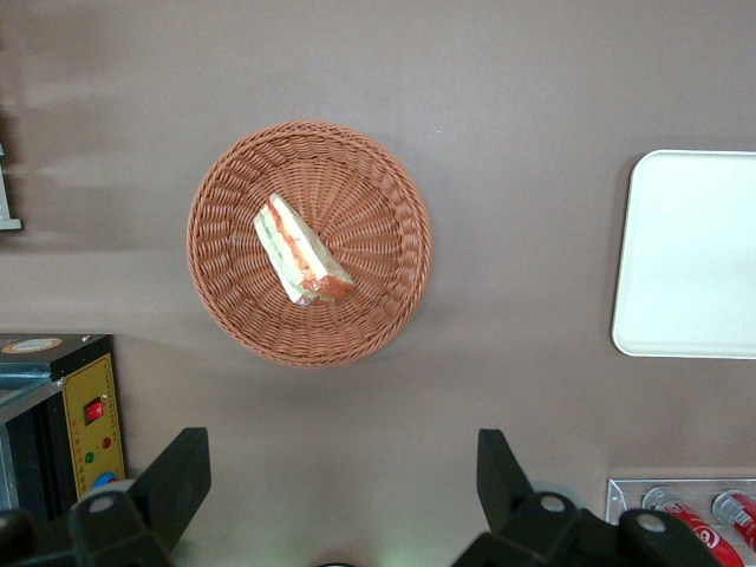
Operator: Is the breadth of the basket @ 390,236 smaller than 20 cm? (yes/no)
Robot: no
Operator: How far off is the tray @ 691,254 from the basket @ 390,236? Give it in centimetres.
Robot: ~38.8 cm
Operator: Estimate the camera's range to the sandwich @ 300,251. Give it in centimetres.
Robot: Roughly 49.8 cm.
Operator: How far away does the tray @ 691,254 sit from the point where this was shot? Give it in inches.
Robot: 23.0 in or so.
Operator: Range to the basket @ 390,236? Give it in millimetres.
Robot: 579 mm, roughly.
